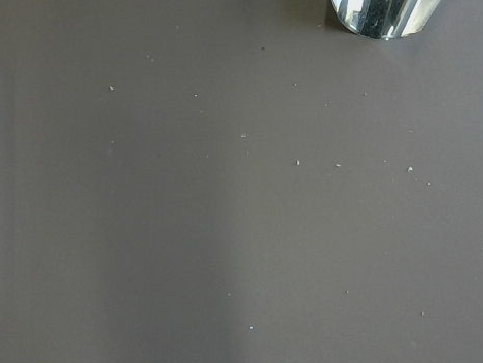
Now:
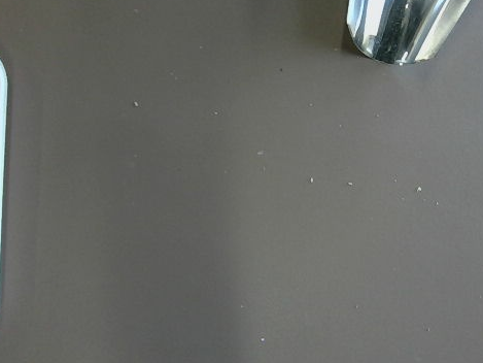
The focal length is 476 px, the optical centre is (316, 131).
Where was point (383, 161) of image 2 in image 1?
[372, 141]
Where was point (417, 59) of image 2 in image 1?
[404, 33]
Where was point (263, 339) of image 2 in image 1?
[252, 327]
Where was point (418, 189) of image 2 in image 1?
[409, 169]
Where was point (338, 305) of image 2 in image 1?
[329, 291]
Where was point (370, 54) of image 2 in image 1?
[355, 29]
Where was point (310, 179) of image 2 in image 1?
[296, 162]
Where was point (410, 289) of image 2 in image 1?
[403, 272]
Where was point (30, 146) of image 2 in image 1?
[4, 136]
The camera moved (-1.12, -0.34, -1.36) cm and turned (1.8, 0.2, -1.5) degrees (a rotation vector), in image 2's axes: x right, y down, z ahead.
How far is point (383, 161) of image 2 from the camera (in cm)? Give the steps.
In image 1: (372, 141)
Lens distortion: small
Without the rotation = (372, 141) rotated by (-1.8, -0.2, 1.5) degrees = (370, 157)
Parallax in x = 370 - 383 = -13 px
Pixels from centre = 370 - 316 = 54 px
Depth = (focal length * move right - pixels from centre * move ahead) / parallax = (476 * (-1.12) - 54 * (-1.36)) / (-13) = (-533.12 - (-73.44)) / (-13) = -459.68 / (-13) = 35.4 cm
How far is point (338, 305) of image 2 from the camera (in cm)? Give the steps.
In image 1: (329, 291)
Lens distortion: small
Without the rotation = (329, 291) rotated by (-1.8, -0.2, 1.5) degrees = (323, 308)
Parallax in x = 323 - 338 = -15 px
Pixels from centre = 323 - 316 = 7 px
Depth = (focal length * move right - pixels from centre * move ahead) / parallax = (476 * (-1.12) - 7 * (-1.36)) / (-15) = (-533.12 - (-9.52)) / (-15) = -523.6 / (-15) = 34.9 cm
